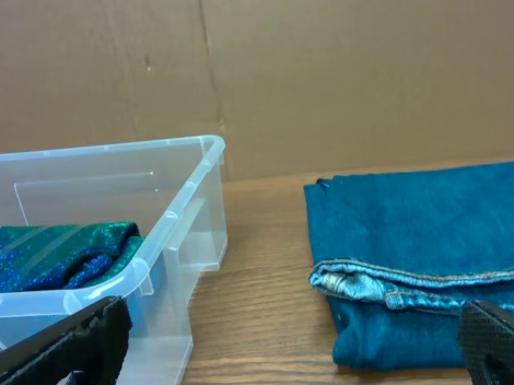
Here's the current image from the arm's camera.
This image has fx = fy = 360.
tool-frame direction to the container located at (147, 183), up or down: down
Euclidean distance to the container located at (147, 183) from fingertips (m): 0.403
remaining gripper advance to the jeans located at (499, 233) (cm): 21.4
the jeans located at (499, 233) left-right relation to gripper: right
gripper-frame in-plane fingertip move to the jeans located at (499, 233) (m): right: 0.193; down: 0.107
